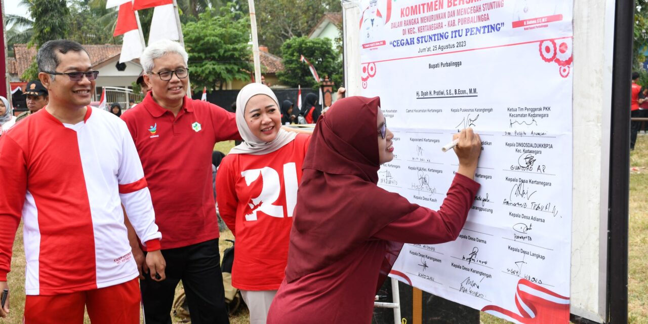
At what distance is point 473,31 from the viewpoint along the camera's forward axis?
226cm

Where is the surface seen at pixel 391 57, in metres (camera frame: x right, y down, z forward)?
(0.33, -0.51, 2.75)

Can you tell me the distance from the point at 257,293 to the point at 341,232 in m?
1.06

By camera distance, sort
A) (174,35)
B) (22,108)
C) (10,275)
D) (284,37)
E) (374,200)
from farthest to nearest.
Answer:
(284,37) → (22,108) → (174,35) → (10,275) → (374,200)

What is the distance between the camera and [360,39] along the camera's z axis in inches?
118

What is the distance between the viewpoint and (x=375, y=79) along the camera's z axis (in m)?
2.89

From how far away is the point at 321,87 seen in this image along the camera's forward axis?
73.4 feet

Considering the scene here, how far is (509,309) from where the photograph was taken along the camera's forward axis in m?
2.21

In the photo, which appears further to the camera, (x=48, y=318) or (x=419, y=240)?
(x=48, y=318)

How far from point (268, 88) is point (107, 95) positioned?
42.0m

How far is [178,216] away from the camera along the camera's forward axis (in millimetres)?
3266

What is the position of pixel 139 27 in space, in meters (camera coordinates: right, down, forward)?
(-2.78, -2.03, 8.56)

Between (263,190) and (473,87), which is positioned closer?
(473,87)

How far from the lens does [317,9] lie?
4847cm

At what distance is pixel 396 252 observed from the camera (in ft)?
7.80

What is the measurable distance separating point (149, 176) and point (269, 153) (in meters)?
0.75

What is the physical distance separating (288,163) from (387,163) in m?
0.53

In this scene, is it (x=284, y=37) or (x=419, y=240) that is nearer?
(x=419, y=240)

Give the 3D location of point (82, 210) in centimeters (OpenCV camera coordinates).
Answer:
(-112, 22, 263)

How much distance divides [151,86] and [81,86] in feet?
2.42

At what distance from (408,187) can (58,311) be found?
1.72 metres

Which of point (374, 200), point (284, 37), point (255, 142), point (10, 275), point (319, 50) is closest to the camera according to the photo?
point (374, 200)

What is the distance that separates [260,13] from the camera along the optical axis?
48.5 meters
